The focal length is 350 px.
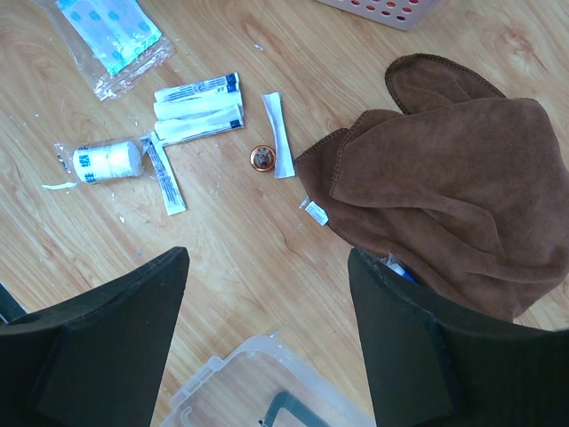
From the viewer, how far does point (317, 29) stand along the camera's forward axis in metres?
0.34

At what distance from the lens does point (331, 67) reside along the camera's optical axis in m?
0.34

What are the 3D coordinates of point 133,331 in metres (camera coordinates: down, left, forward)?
(0.034, 0.042, 0.098)

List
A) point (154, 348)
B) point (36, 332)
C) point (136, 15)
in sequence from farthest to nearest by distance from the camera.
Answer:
point (136, 15) → point (154, 348) → point (36, 332)

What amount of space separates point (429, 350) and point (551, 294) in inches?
14.85

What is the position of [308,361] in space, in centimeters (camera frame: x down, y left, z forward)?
(15.3, -2.8, 35.2)

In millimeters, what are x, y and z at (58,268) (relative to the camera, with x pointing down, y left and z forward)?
(58, 227, 347)

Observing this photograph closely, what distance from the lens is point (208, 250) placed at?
1.140 feet

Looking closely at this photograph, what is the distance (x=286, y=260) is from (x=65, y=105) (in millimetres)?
270

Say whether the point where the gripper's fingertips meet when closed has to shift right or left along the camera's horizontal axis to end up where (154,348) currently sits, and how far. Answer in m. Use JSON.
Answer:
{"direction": "left", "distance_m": 0.036}

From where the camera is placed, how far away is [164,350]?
0.12m

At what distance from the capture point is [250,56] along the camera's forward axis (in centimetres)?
34.1

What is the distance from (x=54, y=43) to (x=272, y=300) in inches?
13.23

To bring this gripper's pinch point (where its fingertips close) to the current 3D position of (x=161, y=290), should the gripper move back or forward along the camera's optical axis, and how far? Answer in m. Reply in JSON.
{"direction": "back", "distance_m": 0.029}

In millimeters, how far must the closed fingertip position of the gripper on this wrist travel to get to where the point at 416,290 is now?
68

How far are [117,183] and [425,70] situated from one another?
323 millimetres

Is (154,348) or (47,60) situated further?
(47,60)

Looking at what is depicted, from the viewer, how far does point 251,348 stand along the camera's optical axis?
0.35 meters

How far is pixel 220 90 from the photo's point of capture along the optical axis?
1.085ft

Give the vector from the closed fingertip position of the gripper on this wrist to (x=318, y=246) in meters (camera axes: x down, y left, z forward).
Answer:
(0.016, -0.043, 0.199)

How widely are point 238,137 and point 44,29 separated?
0.22 m

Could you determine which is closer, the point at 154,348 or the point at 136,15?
the point at 154,348

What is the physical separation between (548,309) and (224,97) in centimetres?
39.1

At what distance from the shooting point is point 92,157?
312 mm

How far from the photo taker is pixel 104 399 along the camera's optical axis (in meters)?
0.08

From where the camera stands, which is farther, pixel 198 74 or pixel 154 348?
pixel 198 74

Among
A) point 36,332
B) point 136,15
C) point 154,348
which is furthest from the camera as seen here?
point 136,15
